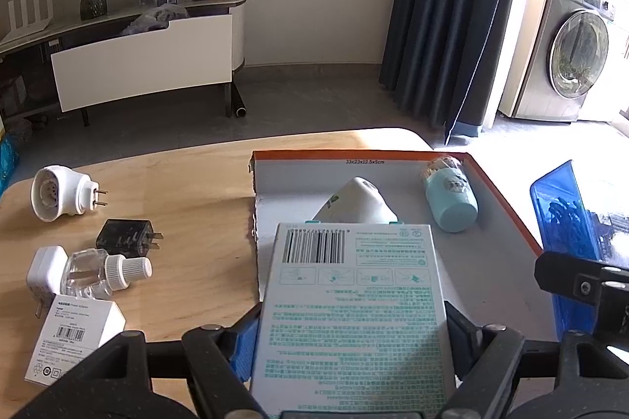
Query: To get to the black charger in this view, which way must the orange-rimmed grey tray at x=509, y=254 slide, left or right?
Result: left
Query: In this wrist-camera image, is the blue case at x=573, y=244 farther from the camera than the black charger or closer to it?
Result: closer
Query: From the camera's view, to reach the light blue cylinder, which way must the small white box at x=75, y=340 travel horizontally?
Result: right
